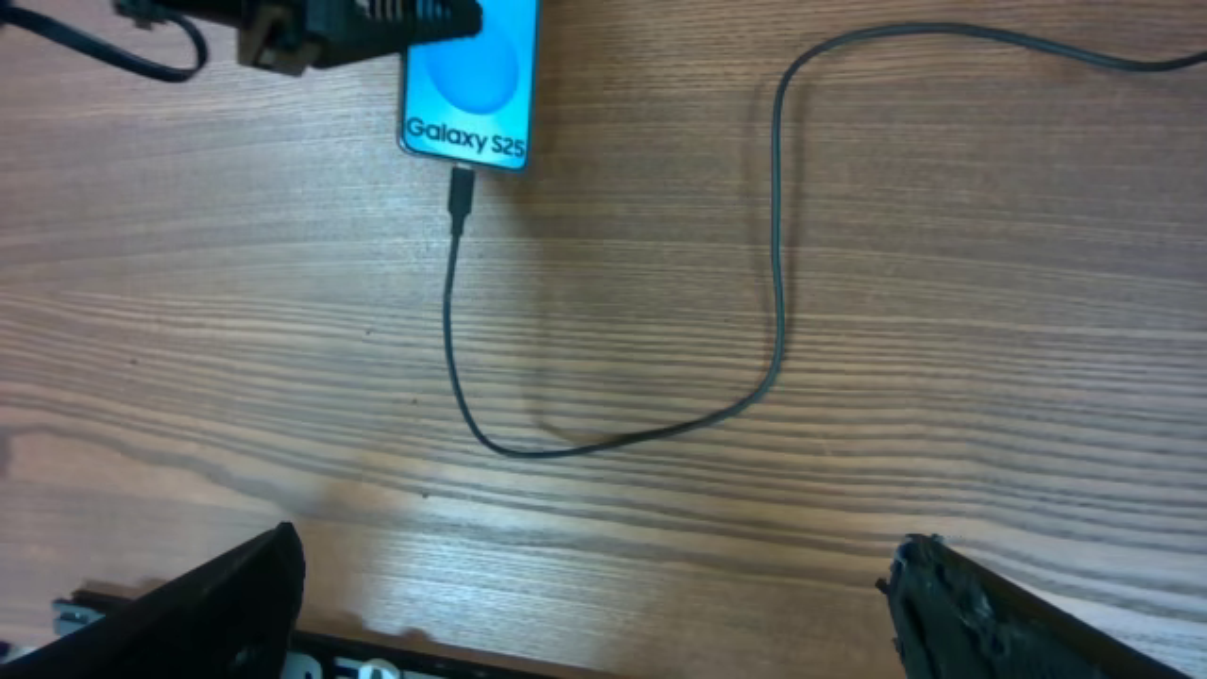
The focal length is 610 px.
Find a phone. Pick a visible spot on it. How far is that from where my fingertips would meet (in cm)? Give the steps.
Where the fingertips would meet: at (596, 563), depth ~ 9.5 cm
Phone: at (472, 74), depth ~ 31.0 cm
Forward = object depth - fingertip depth = 31.0 - 9.5 = 21.5 cm
Right of the fingertips ~ -6.3 cm
Down from the fingertips ~ -16.9 cm
Total distance = sqrt(forward**2 + right**2 + down**2) = sqrt(21.5**2 + (-6.3)**2 + (-16.9)**2) = 28.1 cm
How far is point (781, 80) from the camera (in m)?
0.317
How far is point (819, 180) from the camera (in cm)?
31.7
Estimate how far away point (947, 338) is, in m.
0.308
